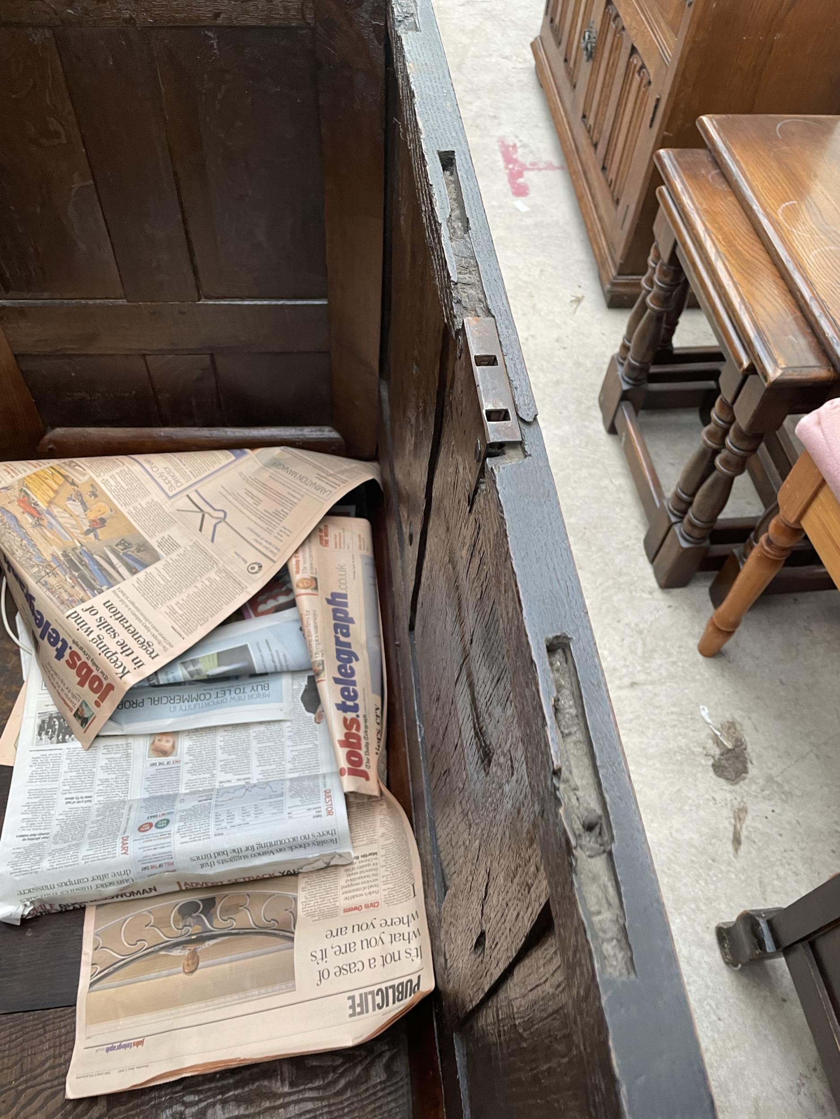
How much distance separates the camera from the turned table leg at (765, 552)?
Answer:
roughly 1.27 m
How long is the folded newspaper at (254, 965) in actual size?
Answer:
roughly 0.36 m
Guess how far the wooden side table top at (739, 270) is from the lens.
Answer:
roughly 1.21 m
